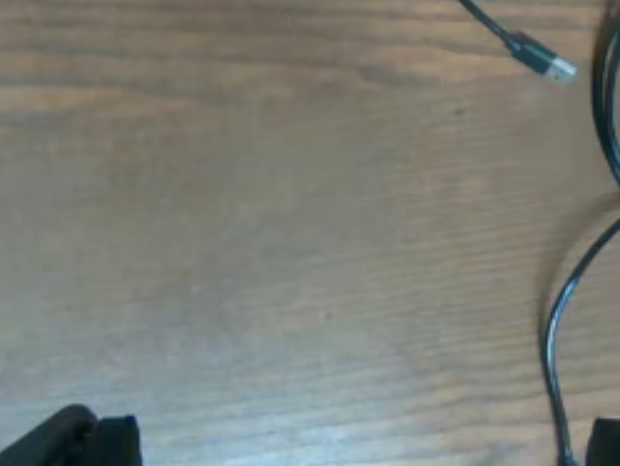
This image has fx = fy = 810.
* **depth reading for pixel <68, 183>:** 368 millimeters.
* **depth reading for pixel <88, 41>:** 377 millimeters.
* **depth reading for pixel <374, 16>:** 401 millimeters.
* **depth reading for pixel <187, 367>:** 368 millimeters.
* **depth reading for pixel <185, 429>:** 365 millimeters.
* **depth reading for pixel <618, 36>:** 416 millimeters.
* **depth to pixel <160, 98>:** 379 millimeters.
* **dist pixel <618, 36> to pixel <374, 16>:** 134 millimeters.
